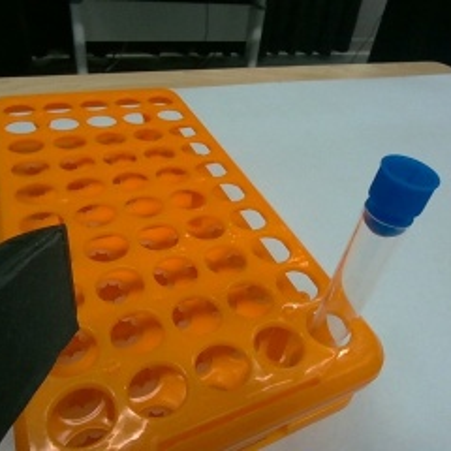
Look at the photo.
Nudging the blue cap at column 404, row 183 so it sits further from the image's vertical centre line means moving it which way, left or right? right
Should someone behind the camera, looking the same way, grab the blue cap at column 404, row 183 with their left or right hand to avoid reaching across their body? right
